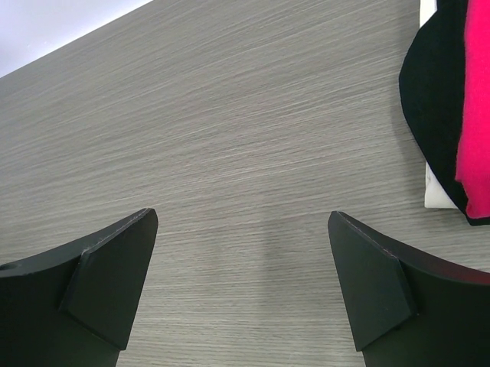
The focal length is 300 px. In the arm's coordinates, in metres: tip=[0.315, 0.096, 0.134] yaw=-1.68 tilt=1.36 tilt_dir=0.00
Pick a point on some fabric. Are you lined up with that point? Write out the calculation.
Fabric: pixel (473, 151)
Spot straight below the gripper: (306, 262)
Error right in the picture ≈ 0.110 m
Error up in the picture ≈ 0.027 m
Picture right, in the arm's axes = (cos(yaw), sin(yaw)) = (cos(-1.68), sin(-1.68)) = (-0.109, -0.994)
Picture up, in the arm's axes = (-sin(yaw), cos(yaw)) = (0.994, -0.109)
Move = error right · picture right + error up · picture up = 0.110 · (-0.109, -0.994) + 0.027 · (0.994, -0.109) = (0.015, -0.112) m
New position = tip + move = (0.315, 0.096) + (0.015, -0.112) = (0.330, -0.016) m
Length of the move = √(0.015² + (-0.112)²) = 0.113 m
Lined up (within 0.02 m)? 0.113 ≥ 0.02, so no
